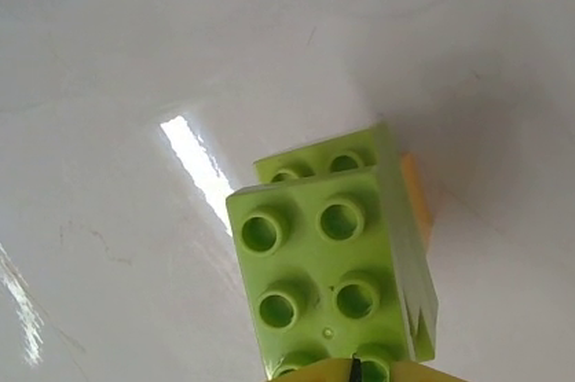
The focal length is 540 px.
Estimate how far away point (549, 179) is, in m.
0.203
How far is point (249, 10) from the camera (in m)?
0.209
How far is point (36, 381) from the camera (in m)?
0.262
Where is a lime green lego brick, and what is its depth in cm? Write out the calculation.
Position in the image: (311, 238)
Edge pixels: (258, 337), (404, 309)
Span in pixels = √((404 - 258)² + (337 - 309)²) = 149 px
Real span ≈ 3.4 cm
Depth = focal length × real span / span in pixels = 540 × 3.4 / 149 = 12.3 cm
